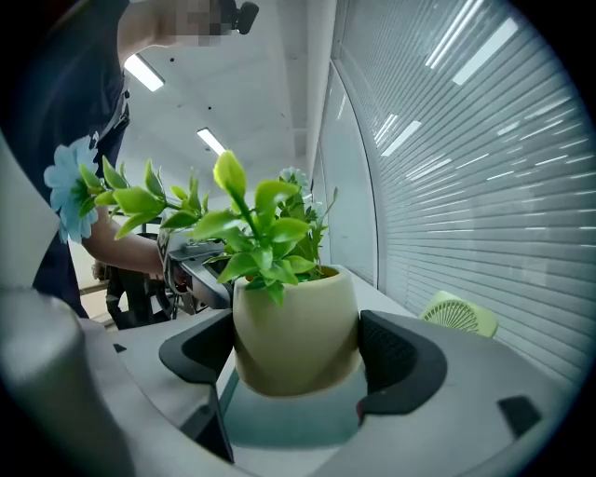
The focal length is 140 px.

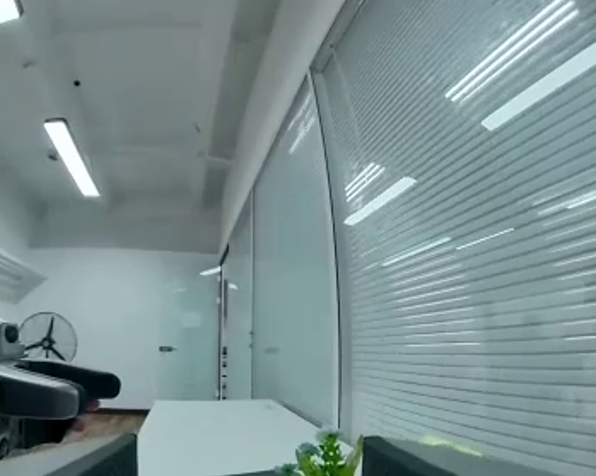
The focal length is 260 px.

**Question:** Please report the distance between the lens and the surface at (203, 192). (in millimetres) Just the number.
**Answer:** 3852

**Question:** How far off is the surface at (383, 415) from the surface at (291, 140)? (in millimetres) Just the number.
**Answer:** 1270

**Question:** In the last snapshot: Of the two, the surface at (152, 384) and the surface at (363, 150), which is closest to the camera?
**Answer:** surface at (363, 150)

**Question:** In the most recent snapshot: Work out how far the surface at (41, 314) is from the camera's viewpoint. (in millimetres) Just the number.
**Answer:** 2455

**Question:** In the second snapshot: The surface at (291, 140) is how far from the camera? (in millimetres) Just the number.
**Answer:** 1368

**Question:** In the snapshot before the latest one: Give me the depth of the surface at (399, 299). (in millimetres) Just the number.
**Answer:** 456

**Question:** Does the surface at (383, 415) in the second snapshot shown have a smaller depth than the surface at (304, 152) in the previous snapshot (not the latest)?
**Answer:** yes

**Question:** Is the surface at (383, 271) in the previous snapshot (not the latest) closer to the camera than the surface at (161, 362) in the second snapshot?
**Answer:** yes

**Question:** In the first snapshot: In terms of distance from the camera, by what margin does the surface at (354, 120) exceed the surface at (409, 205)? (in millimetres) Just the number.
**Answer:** 239

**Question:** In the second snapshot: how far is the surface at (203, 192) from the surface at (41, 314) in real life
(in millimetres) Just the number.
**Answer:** 3022

